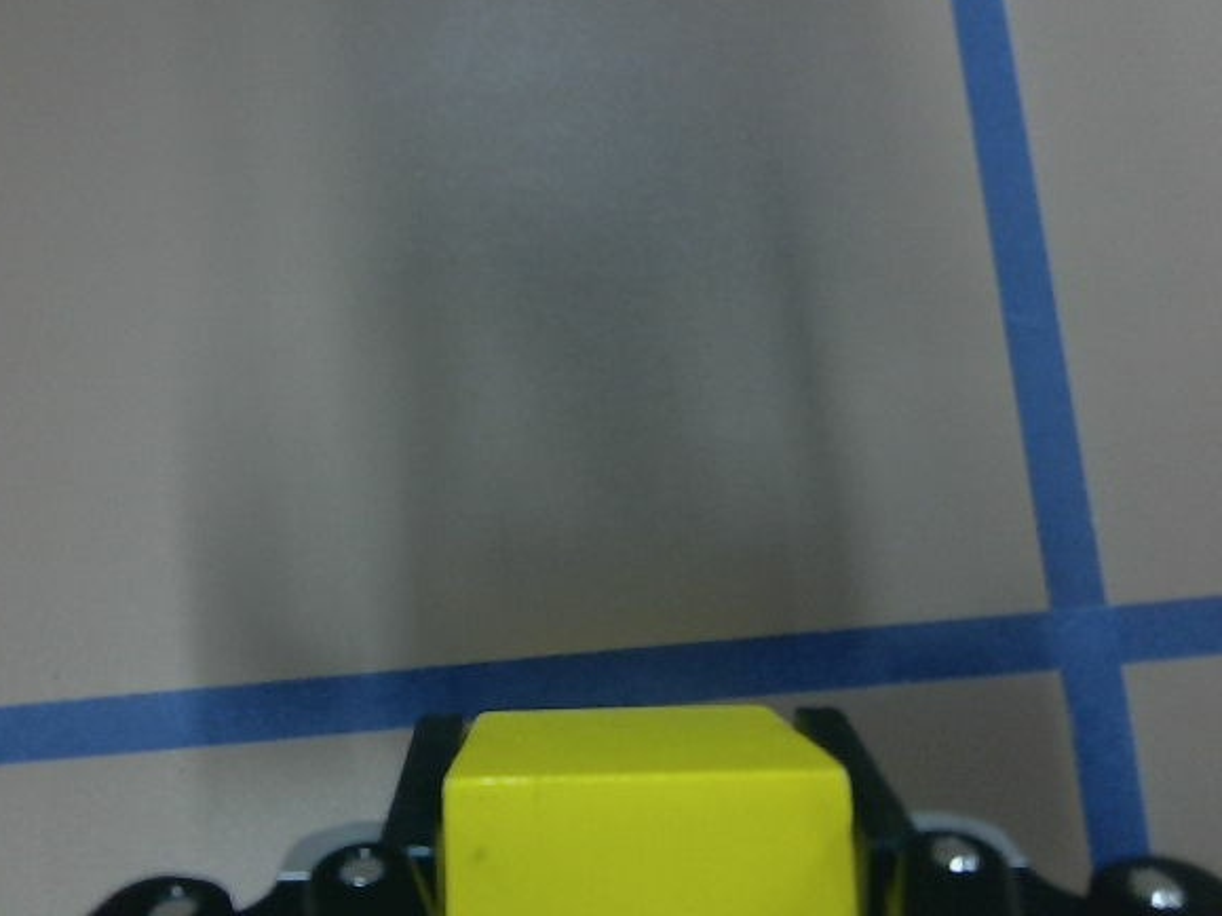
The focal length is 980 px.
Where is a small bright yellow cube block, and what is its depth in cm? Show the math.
Pixel: (592, 811)
Edges: (444, 810), (851, 810)
Apparent size = 851 − 444 = 407 px
True size ≈ 5.1 cm
Distance from the camera = focal length × true size / apparent size = 980 × 5.1 / 407 = 12.3 cm
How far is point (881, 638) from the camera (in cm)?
17.1
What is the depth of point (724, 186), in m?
0.18
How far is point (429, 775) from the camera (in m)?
0.13
